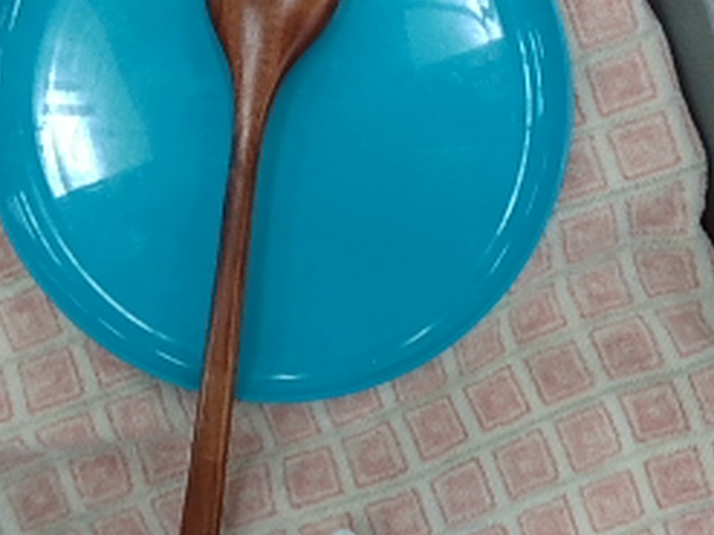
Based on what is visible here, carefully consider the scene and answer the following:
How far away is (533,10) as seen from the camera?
0.262 metres

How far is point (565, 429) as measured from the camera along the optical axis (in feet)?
0.937

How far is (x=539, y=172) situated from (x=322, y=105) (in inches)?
2.71

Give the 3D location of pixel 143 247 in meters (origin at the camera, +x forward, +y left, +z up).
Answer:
(0.272, 0.066, 0.006)

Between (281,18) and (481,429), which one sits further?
(481,429)

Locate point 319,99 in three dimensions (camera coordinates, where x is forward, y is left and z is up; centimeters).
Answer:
(26.9, 1.1, 5.1)

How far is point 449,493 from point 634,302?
85 millimetres

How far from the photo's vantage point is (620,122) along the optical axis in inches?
10.72

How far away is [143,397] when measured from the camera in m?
0.281

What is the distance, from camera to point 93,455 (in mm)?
289

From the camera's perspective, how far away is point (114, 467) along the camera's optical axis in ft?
0.950

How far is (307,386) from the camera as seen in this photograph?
27.6 cm

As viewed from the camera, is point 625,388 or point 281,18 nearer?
point 281,18

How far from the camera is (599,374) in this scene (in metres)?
0.286

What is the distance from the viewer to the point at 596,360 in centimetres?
28.5

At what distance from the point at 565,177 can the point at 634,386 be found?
7.1 cm

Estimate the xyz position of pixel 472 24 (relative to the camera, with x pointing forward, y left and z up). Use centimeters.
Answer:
(26.6, -3.4, 7.3)

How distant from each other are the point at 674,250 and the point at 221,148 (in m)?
0.145

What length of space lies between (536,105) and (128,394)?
0.155 meters

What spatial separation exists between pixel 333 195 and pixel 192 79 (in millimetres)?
55
